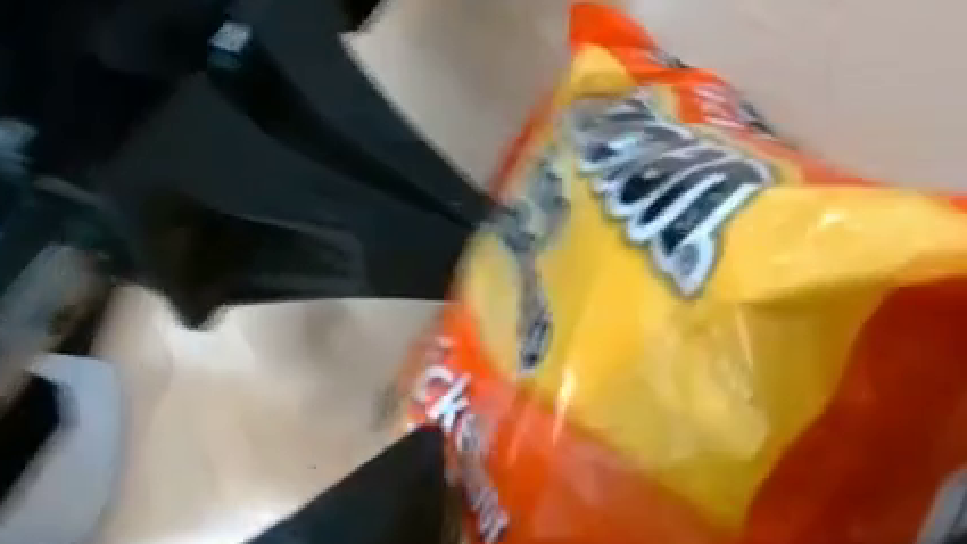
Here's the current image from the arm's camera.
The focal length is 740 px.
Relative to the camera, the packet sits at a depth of 6.1 cm.
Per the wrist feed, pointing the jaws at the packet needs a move up.
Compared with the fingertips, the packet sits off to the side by 0.8 cm to the right.
